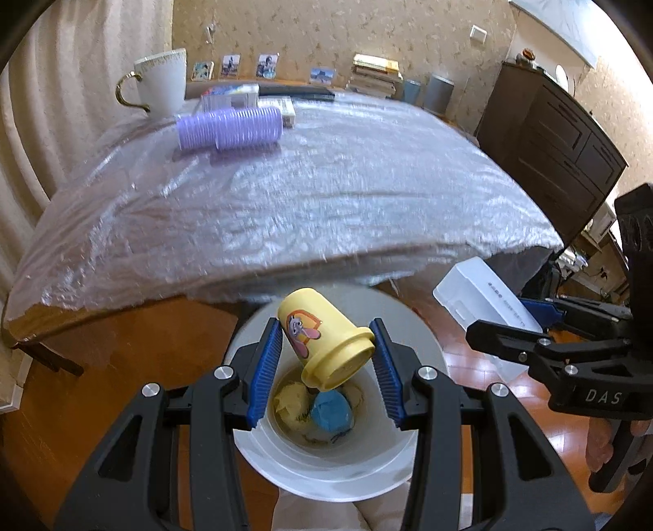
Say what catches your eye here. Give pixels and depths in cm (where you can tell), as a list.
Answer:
- white trash bin (327, 478): 22.0 cm
- table (286, 195): 19.5 cm
- dark cabinet (551, 138)
- yellow plastic cup (322, 339): 9.6 cm
- white mug (161, 85): 24.2 cm

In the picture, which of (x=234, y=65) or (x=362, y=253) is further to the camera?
(x=234, y=65)

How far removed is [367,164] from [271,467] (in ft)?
1.113

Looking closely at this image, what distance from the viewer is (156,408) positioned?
2.13 inches

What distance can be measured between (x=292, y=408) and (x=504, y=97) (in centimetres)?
154.3

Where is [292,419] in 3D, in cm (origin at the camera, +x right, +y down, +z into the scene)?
(-5.3, 26.1, 37.0)

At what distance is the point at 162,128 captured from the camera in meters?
0.264

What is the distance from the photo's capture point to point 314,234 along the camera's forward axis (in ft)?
0.568

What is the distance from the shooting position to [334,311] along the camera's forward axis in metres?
0.105

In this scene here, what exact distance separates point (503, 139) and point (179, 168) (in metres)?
1.321

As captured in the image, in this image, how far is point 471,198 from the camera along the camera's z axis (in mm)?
247

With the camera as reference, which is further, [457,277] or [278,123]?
[278,123]

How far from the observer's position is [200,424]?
0.053 metres

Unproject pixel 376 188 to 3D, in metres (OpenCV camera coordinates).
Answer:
(0.048, -0.072, 0.220)

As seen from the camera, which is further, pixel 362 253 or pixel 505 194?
pixel 505 194

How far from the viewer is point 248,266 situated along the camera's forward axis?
14.9 centimetres

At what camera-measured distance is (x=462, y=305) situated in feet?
0.420
